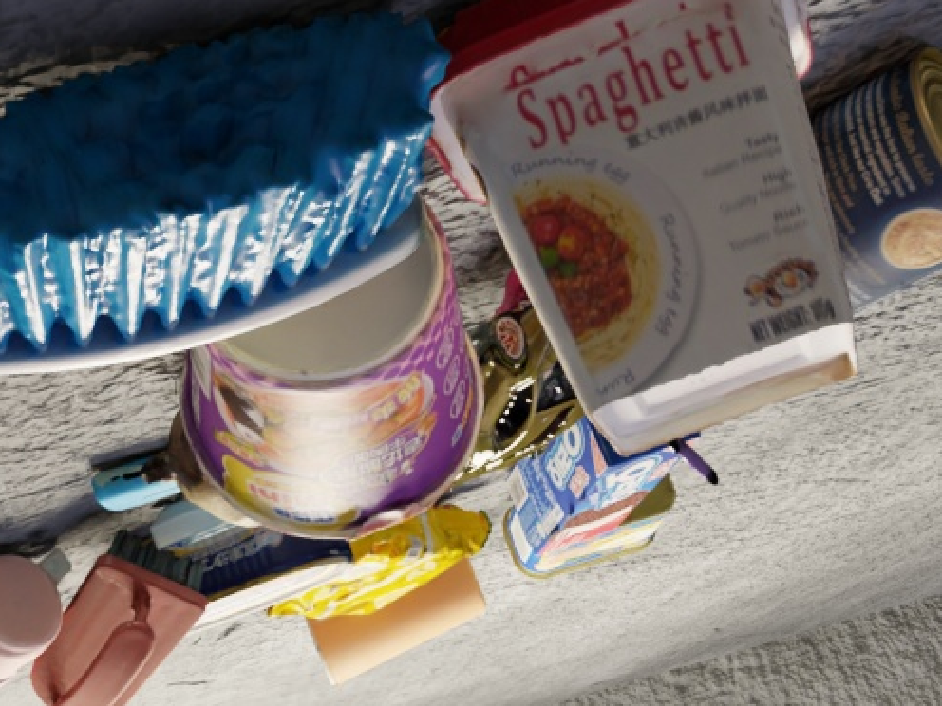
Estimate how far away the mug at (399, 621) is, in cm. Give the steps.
Edges: (319, 655), (482, 591)
Real span ≈ 12.5 cm
Apparent span = √((482 − 319)² + (655 − 591)²) = 175 px
Focal length ≈ 1740 px
Depth = focal length × real span / apparent span = 1740 × 12.5 / 175 = 124.3 cm
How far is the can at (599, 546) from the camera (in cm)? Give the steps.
Edges: (503, 534), (677, 500)
Real span ≈ 11.6 cm
Apparent span = √((677 − 503)² + (534 − 500)²) = 177 px
Depth = focal length × real span / apparent span = 1740 × 11.6 / 177 = 114.0 cm
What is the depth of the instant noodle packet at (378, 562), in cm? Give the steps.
Edges: (299, 617), (482, 511)
Real span ≈ 13.7 cm
Apparent span = √((482 − 299)² + (617 − 511)²) = 211 px
Depth = focal length × real span / apparent span = 1740 × 13.7 / 211 = 113.0 cm
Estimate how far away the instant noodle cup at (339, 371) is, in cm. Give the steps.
Edges: (424, 203), (424, 508)
Real span ≈ 10.3 cm
Apparent span = 508 − 203 = 305 px
Depth = focal length × real span / apparent span = 1740 × 10.3 / 305 = 58.8 cm
